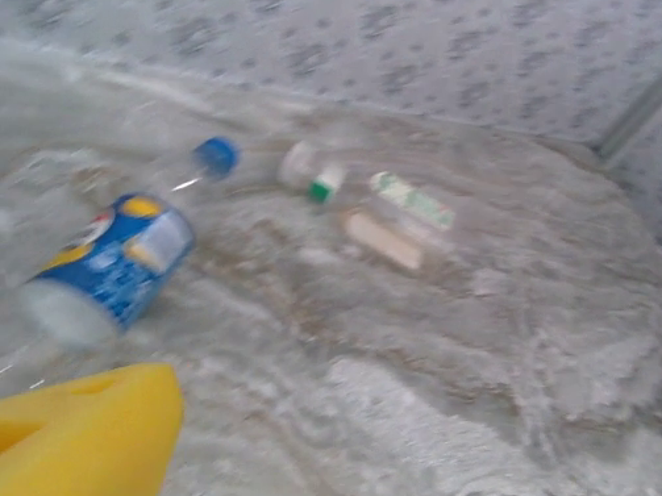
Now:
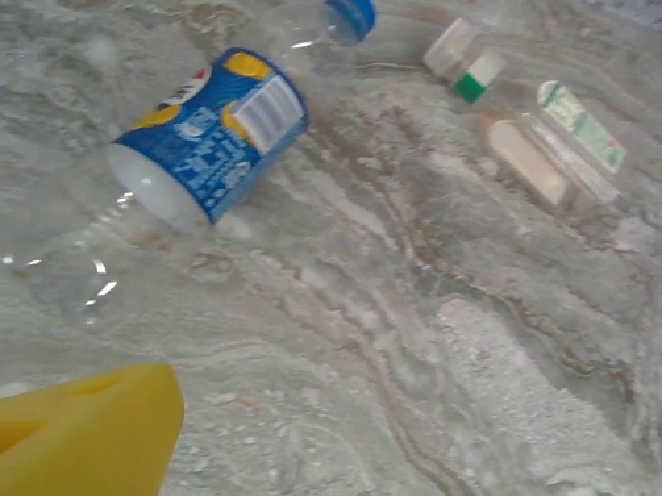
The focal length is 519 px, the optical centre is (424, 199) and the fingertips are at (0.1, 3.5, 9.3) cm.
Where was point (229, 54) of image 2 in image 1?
[124, 200]
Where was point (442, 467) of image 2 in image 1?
out of view
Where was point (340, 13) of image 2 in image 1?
[207, 157]
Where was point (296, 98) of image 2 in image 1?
[186, 225]
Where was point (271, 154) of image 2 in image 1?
[168, 272]
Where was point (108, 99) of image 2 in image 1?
[10, 253]
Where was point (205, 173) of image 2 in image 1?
[119, 292]
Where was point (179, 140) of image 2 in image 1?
[95, 269]
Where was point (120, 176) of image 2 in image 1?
[38, 310]
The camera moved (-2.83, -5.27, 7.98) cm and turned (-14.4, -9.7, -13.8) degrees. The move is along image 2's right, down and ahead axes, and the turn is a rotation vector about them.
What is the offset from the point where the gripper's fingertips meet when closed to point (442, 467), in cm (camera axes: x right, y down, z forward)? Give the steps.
Same point in image 1: out of view, so can't triangulate
Estimated depth ≈ 28.5 cm
Right of the camera ≈ 1.0 cm
Down from the camera ≈ 14.9 cm
From the fingertips = (right, down, depth) − fingertips = (1.0, 14.9, 28.5) − (0.1, 3.5, 9.3) = (0.9, 11.4, 19.2) cm
Between the fingers? no
